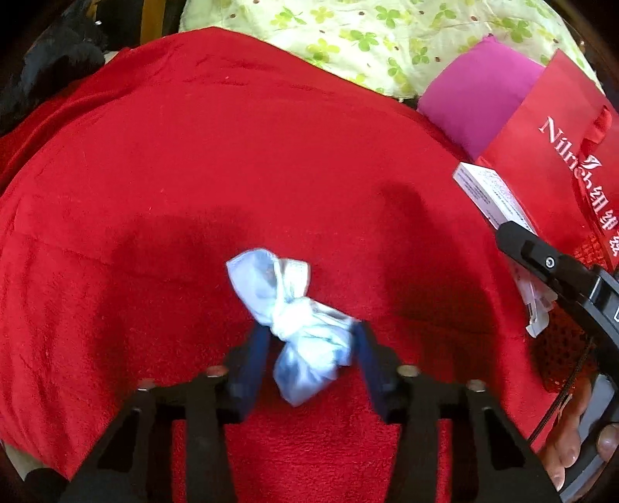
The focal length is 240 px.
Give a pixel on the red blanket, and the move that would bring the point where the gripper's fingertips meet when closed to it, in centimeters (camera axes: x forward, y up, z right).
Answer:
[232,174], offset (4.9, 11.0, -6.3)

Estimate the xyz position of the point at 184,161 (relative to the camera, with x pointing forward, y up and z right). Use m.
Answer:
(0.177, 0.094, -0.111)

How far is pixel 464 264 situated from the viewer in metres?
0.20

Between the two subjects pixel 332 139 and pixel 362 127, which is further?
pixel 362 127

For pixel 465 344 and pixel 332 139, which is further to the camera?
pixel 332 139

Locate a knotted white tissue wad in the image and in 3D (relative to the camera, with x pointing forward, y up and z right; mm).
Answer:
(294, 321), at (108, -26, -7)

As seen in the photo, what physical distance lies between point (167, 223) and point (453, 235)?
0.845ft

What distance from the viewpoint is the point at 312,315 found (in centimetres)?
11.0

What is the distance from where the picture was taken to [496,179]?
0.13 meters

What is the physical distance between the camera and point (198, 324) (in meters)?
0.12

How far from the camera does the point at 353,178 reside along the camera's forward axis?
212mm

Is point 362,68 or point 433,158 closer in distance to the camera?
point 433,158

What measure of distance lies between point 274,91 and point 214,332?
358 mm

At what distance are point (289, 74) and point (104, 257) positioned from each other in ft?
1.51

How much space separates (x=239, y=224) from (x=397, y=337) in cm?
12.9

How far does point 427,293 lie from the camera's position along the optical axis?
16.5cm

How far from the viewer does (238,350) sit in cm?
8.9

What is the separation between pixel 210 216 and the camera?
153 millimetres

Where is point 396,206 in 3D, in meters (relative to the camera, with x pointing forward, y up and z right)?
(0.207, 0.055, 0.082)
